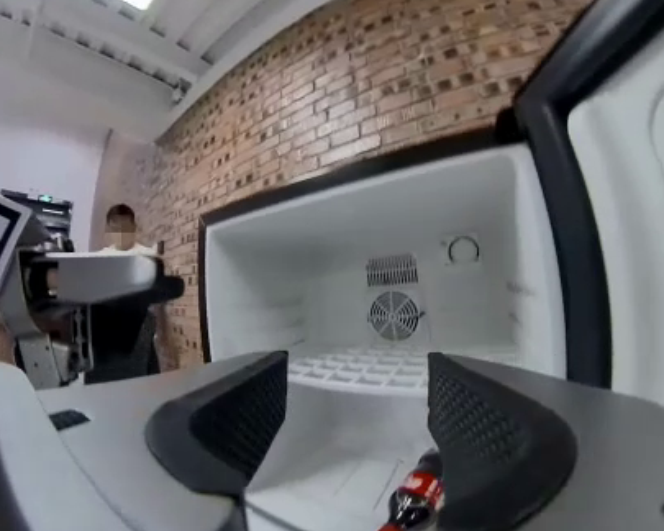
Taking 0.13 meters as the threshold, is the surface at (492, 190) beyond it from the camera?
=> Yes.
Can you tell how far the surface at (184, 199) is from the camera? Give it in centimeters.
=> 143.8 centimeters.
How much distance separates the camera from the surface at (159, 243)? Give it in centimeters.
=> 165.3 centimeters.
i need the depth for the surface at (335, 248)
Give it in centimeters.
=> 45.4 centimeters.
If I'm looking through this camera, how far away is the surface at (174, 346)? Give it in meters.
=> 1.506 meters.
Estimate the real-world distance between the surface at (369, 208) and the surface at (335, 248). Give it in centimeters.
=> 19.8 centimeters.
